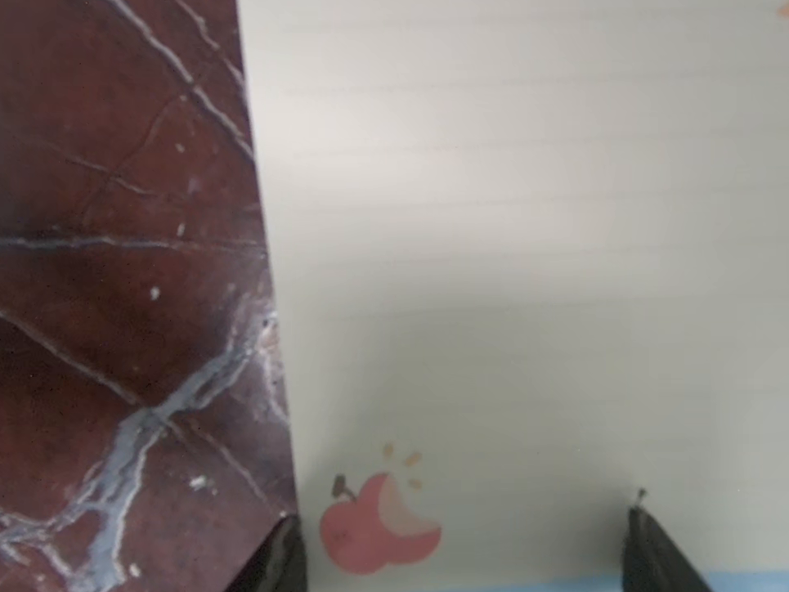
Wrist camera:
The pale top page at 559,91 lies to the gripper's right.
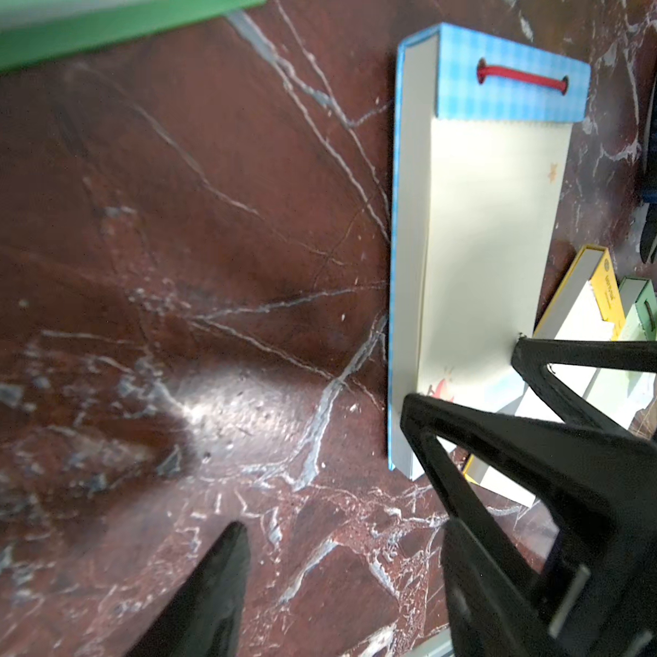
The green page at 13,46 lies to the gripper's left.
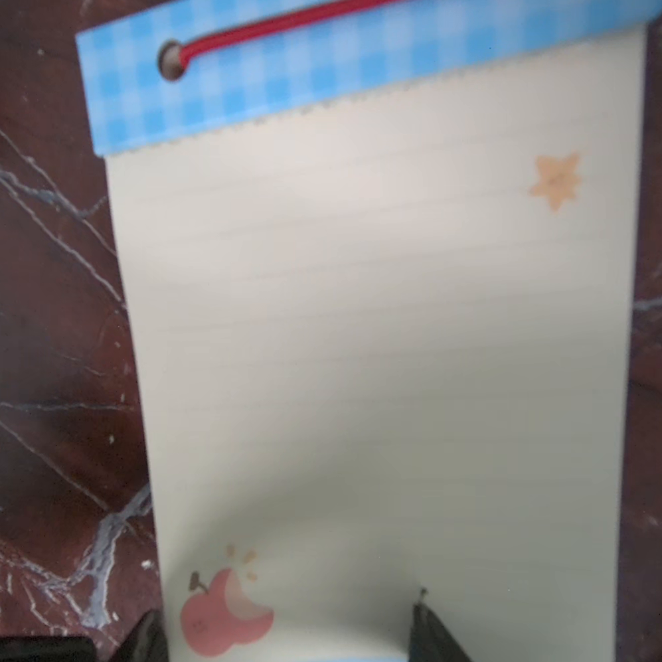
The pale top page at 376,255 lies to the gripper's right.
